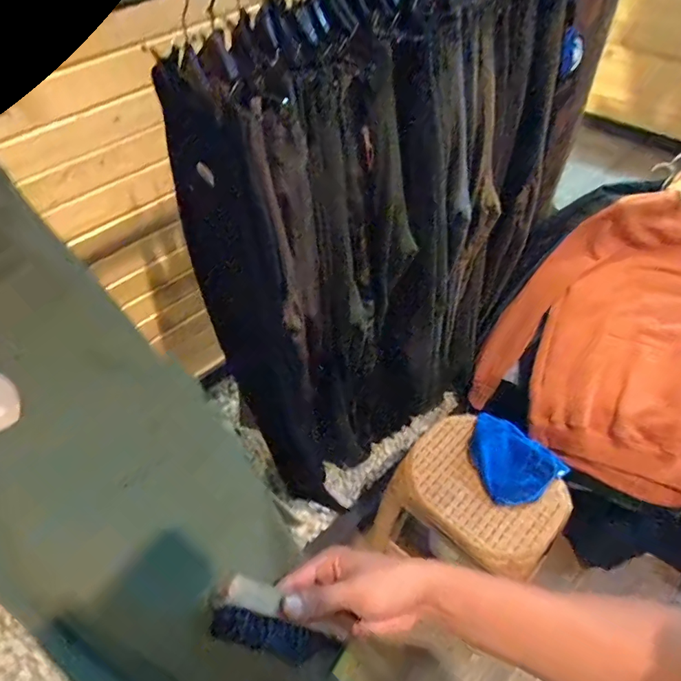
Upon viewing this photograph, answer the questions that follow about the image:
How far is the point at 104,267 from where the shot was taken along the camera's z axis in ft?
3.735

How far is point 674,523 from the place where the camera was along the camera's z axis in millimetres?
1227

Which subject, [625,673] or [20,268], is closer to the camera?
[625,673]

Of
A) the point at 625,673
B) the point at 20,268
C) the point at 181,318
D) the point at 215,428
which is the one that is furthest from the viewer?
the point at 181,318

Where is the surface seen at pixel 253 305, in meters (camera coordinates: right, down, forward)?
(-0.151, -0.062, 0.819)

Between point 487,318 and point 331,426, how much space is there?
0.549m

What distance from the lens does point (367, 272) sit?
81.1 centimetres

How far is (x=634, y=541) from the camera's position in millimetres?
1276

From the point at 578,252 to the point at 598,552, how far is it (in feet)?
2.717

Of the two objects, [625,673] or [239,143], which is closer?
[625,673]

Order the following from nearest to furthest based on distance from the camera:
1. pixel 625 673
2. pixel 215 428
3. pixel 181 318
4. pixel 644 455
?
pixel 625 673 → pixel 215 428 → pixel 644 455 → pixel 181 318

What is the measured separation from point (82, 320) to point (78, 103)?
57.1 centimetres

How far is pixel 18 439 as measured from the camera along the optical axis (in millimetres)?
506

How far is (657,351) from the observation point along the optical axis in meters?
1.072

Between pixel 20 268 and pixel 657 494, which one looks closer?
pixel 20 268

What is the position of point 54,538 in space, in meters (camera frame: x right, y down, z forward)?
(-0.303, 0.210, 0.500)

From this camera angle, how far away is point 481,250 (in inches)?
43.58

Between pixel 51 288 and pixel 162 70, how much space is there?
12.91 inches

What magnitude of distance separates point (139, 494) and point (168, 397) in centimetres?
11.5

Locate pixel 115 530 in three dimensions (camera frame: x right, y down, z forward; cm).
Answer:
(-25.3, 21.3, 53.0)

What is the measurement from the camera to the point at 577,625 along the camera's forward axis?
383 mm

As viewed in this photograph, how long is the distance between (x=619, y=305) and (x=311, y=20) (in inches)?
34.14

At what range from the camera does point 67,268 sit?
0.503m
